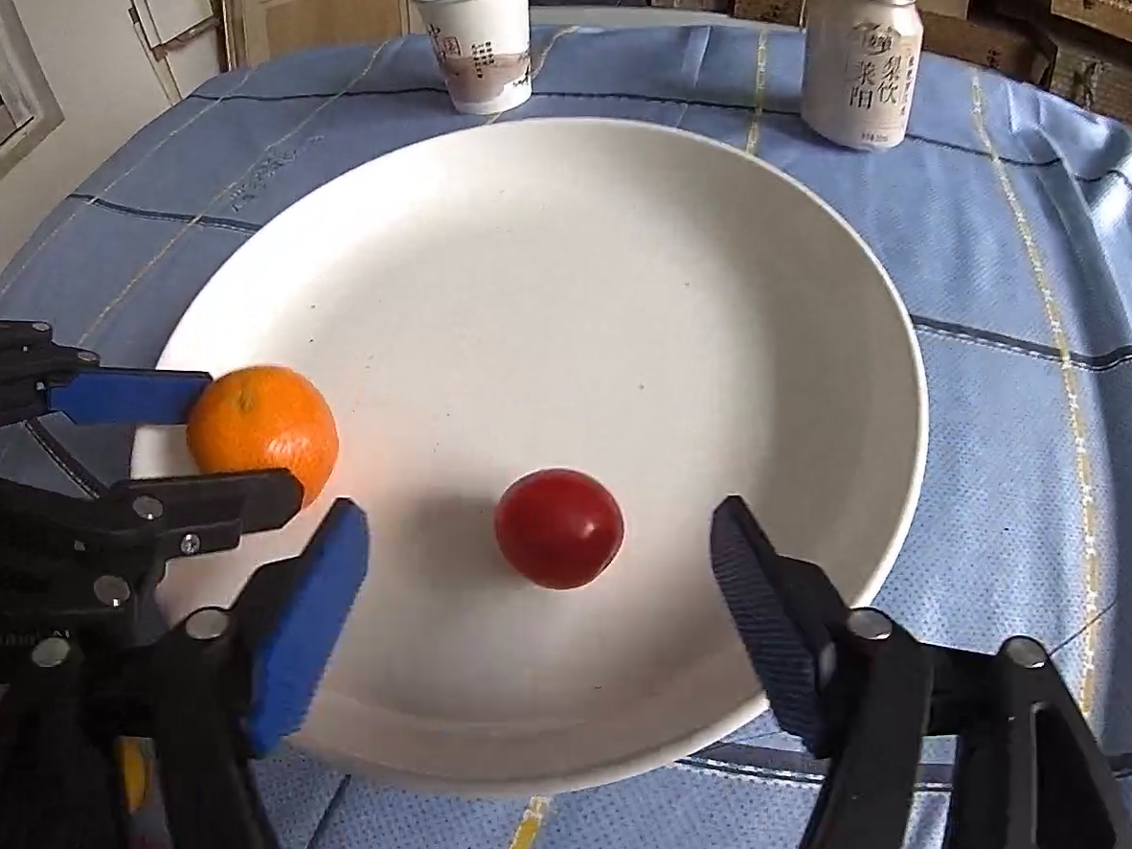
(1) Estimate depth: the large white plate. Give it in millimeters. Answer in a sentence.
Solution: The large white plate appears at a camera distance of 227 millimeters.
(2) Estimate depth: the orange mandarin. Give it in millimeters. Answer in a sentence.
Solution: The orange mandarin appears at a camera distance of 152 millimeters.
(3) Estimate depth: the white drink can. Give it in millimeters. Answer in a sentence.
Solution: The white drink can appears at a camera distance of 237 millimeters.
(4) Estimate depth: the red cherry tomato. Give it in millimeters. Answer in a sentence.
Solution: The red cherry tomato appears at a camera distance of 133 millimeters.
(5) Estimate depth: the paper cup. Give it in millimeters. Answer in a sentence.
Solution: The paper cup appears at a camera distance of 310 millimeters.
(6) The red cherry tomato at (558, 528) is how far from the orange mandarin at (263, 427)? Give it in millimeters. Answer in a sentence.
Solution: The distance separating the orange mandarin and the red cherry tomato is roughly 86 millimeters.
(7) Judging by the image, how wide do you think the red cherry tomato is? Give it in millimeters. Answer in a sentence.
Solution: A grasp on the red cherry tomato requires a jaw opening of about 31 millimeters.
